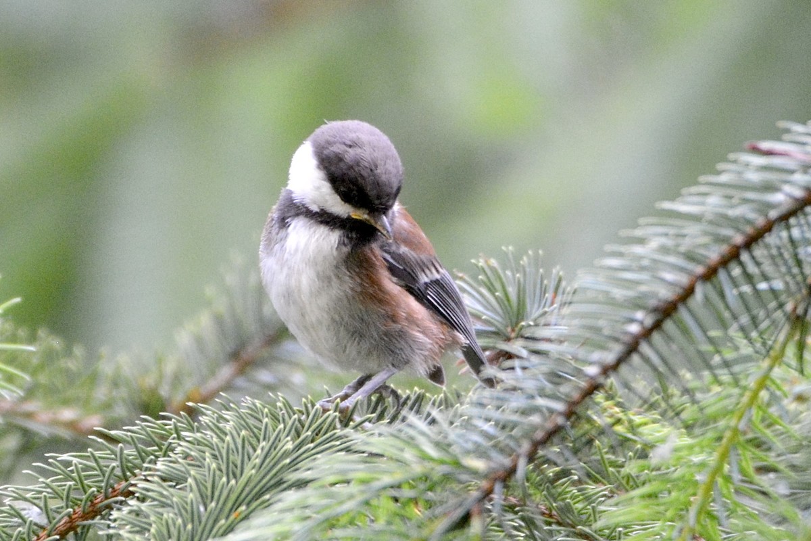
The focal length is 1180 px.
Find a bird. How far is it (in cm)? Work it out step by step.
Position in the image: (359, 266)
Edges: (308, 137), (434, 383)
Size in pixels = √((434 − 308)² + (383 − 137)²) = 276 px
Actual size ≈ 8.2 cm
Distance from the camera = focal length × actual size / size in pixels = 1180 × 8.2 / 276 = 35.1 cm
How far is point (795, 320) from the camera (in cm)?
22.1
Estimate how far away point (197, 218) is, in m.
0.40
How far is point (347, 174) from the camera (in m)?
0.34
